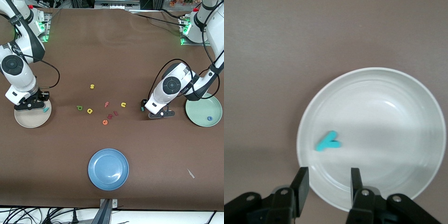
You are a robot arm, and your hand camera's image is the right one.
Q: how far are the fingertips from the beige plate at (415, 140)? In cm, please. 15.1
